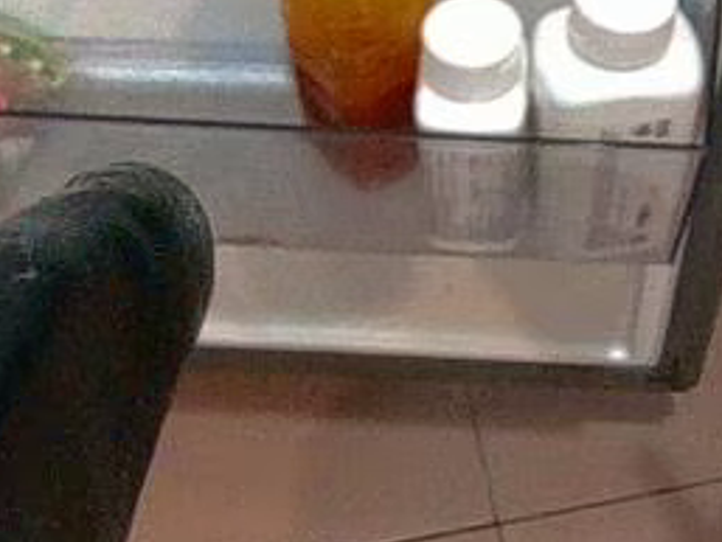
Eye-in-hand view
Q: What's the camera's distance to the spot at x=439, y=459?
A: Around 92 cm.
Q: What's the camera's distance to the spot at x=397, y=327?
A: Around 79 cm.
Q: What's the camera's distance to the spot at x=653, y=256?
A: Around 51 cm.
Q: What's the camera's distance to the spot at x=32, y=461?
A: Around 7 cm.
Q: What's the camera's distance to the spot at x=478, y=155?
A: Around 46 cm.
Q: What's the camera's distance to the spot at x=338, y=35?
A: Around 47 cm.
